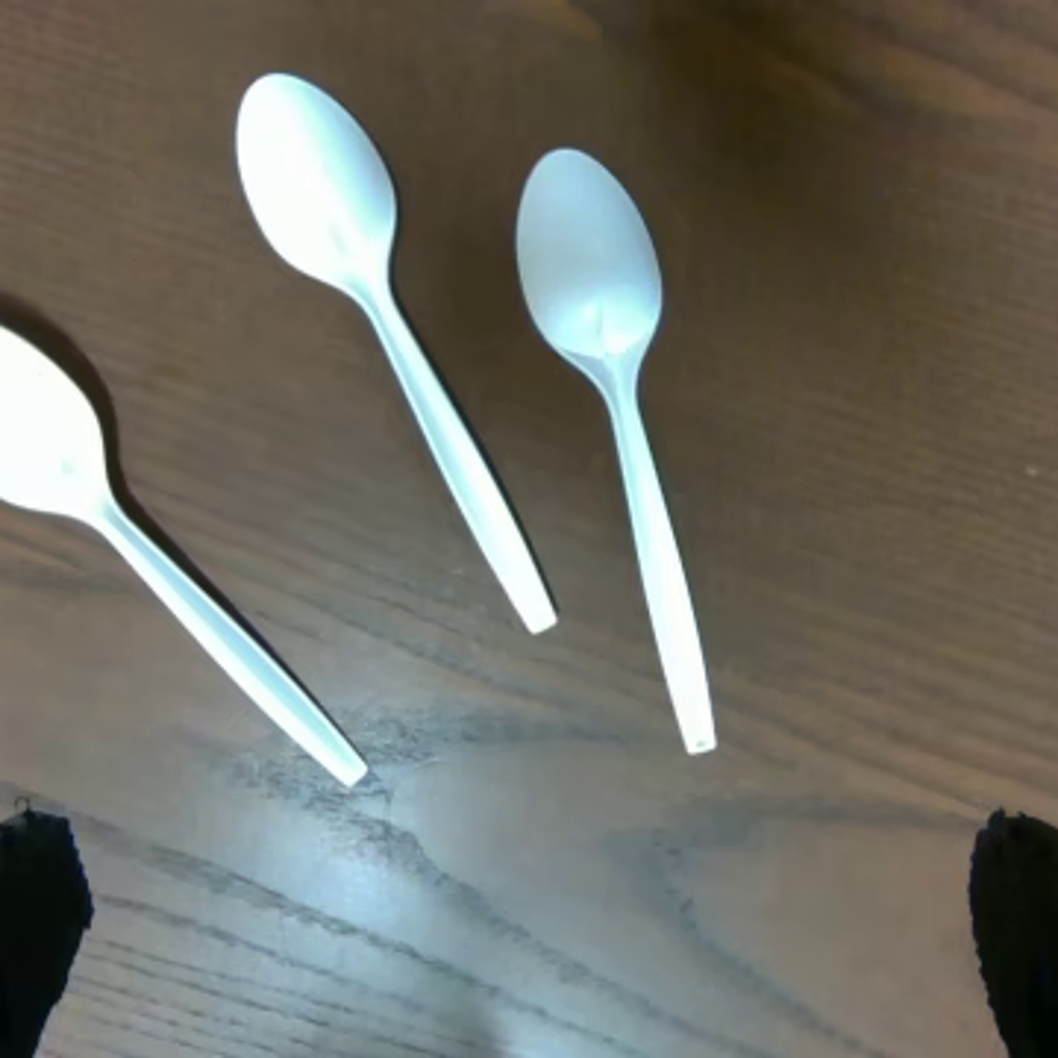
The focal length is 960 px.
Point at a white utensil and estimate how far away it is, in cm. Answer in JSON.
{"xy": [321, 201], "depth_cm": 25.6}
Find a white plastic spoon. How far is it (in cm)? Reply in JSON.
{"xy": [1, 407], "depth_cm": 25.6}
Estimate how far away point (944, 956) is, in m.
0.269
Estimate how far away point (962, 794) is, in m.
0.267
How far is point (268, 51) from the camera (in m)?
0.259
